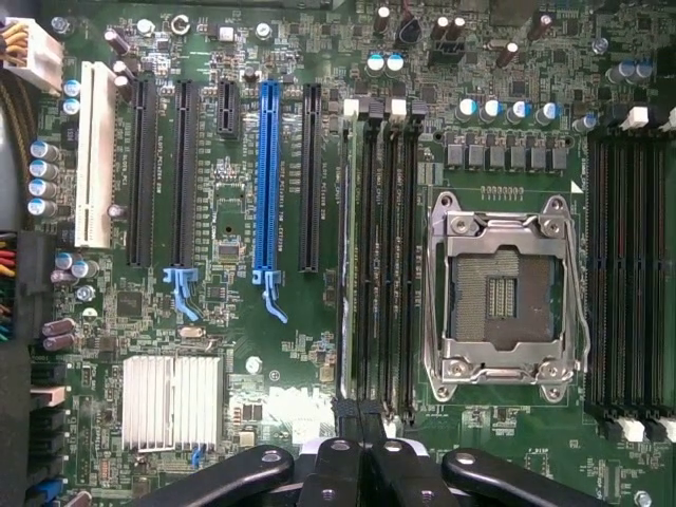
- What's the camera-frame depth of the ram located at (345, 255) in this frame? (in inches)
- 8.0 inches
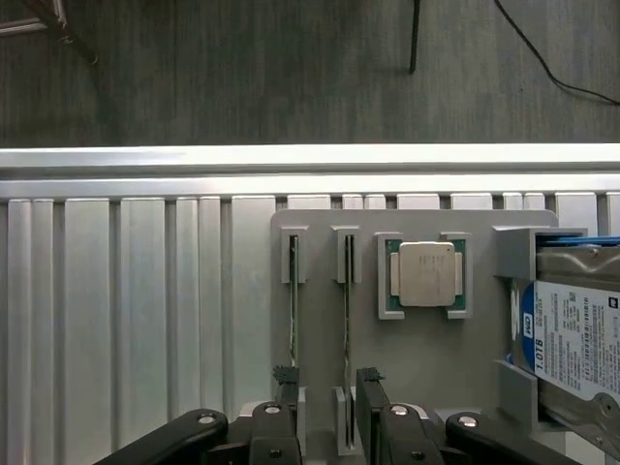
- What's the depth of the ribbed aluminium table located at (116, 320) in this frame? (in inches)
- 10.7 inches
